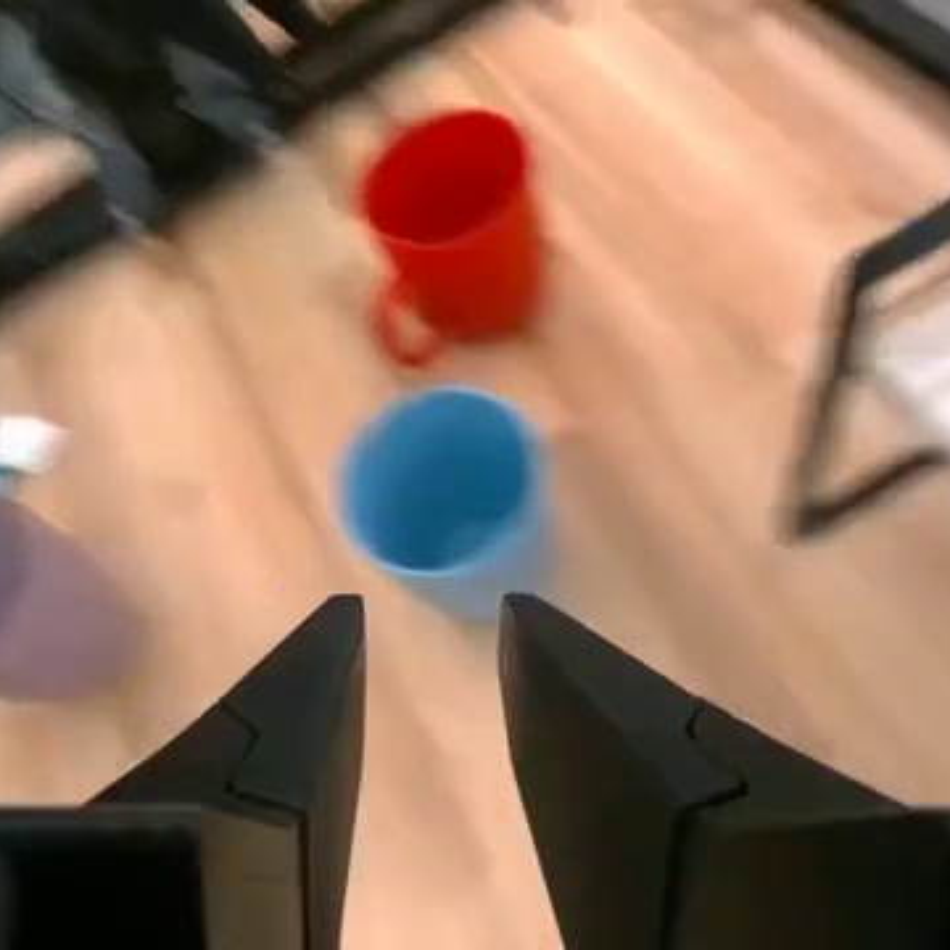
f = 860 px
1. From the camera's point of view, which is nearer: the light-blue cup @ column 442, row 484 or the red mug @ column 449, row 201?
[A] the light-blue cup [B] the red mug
[A]
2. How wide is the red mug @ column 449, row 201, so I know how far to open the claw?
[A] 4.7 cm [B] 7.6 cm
[B]
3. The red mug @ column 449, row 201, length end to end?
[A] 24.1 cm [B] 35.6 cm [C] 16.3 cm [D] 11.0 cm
[D]
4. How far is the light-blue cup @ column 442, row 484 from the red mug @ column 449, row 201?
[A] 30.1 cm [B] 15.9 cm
[B]
